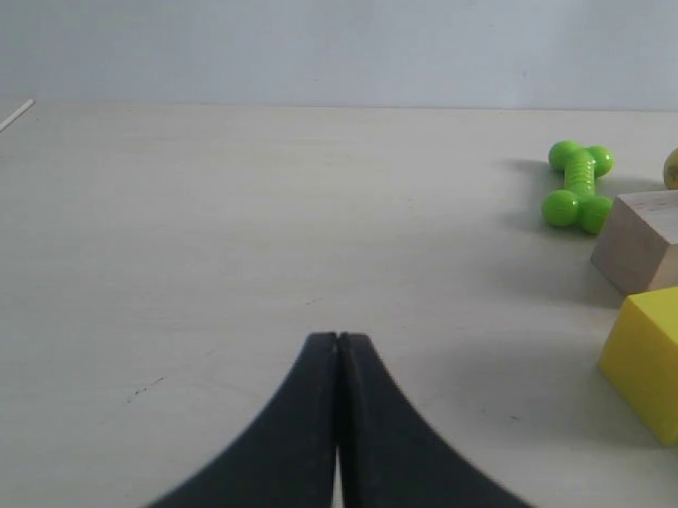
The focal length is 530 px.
is the camera less than 70 centimetres away from pixel (110, 322)
Answer in JSON. Answer: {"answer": true}
Determine the distance from pixel (120, 108) to pixel (438, 225). Report lengths in cm. Answer in JSON. Answer: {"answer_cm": 43.1}
What depth does the camera see pixel (292, 203) at? Report lengths in cm. Answer in JSON. Answer: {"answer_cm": 48.4}
